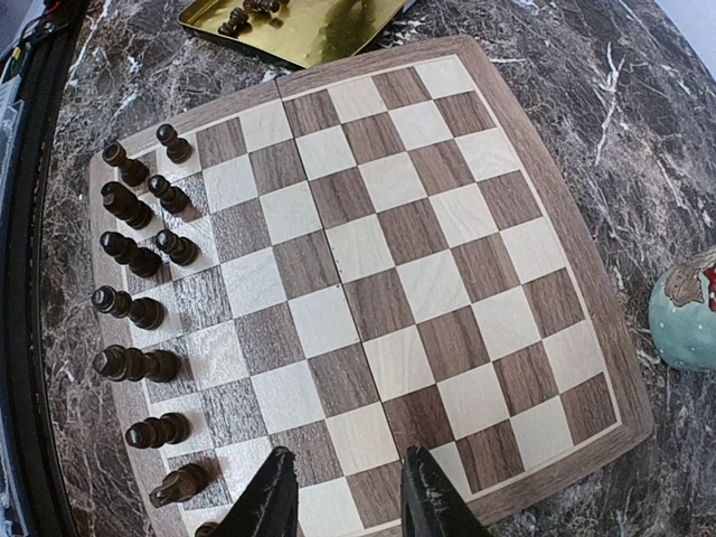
From this vantage point, how far off is the point at x=129, y=75?
10.7 in
How far away from the viewer does the point at x=237, y=217 sit?
8.0 in
What distance separates the point at x=141, y=115 from the camera?
10.1 in
What's the distance to the point at x=303, y=195 from the camera position?
8.1 in
Depth estimate for the point at x=385, y=376, please.
7.0 in
